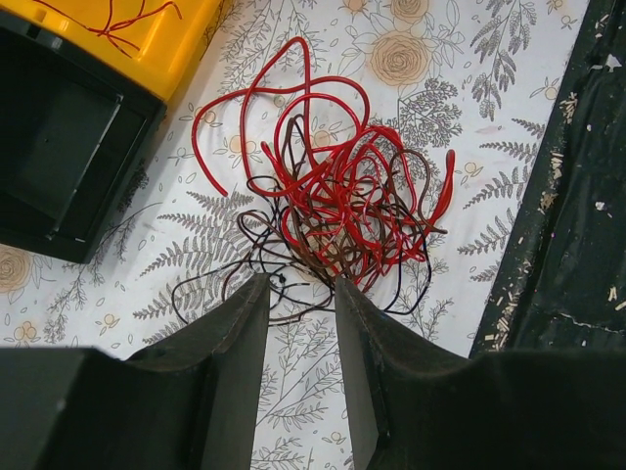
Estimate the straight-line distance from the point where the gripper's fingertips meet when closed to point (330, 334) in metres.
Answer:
0.119

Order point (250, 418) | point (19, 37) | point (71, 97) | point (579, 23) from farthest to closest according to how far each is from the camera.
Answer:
1. point (71, 97)
2. point (579, 23)
3. point (19, 37)
4. point (250, 418)

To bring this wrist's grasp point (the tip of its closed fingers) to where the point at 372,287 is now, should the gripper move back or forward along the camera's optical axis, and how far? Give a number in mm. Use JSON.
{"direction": "forward", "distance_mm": 108}

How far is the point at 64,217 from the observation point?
23.6 centimetres

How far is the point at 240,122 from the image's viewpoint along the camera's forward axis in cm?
27.3

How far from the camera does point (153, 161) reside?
0.280 meters

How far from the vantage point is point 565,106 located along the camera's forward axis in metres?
0.256

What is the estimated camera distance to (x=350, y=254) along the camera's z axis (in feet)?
0.803

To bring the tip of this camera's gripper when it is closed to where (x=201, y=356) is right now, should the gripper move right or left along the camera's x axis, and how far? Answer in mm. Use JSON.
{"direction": "left", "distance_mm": 18}

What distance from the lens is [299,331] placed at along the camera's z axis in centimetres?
26.0

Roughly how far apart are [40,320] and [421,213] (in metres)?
0.285

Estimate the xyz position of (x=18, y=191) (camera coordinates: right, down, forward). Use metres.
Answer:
(-0.217, -0.036, 0.287)

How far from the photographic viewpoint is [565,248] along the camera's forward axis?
0.251m

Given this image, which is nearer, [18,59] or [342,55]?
[342,55]

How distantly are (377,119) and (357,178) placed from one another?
0.143ft

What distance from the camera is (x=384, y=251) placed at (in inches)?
9.70

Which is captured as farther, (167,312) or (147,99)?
(167,312)

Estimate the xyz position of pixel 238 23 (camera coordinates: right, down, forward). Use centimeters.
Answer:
(-5.0, -15.9, 28.1)

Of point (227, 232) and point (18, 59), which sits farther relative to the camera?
point (18, 59)

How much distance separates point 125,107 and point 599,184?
30.8cm

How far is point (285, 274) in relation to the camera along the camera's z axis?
26.4 centimetres

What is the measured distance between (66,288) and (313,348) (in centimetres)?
18.7

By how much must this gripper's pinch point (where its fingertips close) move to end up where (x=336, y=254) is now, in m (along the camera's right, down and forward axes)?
(0.022, -0.008, 0.096)

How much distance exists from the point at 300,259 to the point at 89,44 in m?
0.178

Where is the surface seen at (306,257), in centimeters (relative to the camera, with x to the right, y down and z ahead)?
(0.1, 1.2, 24.6)

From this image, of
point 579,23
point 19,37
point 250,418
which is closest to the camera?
point 250,418

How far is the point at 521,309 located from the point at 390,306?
3.52 inches
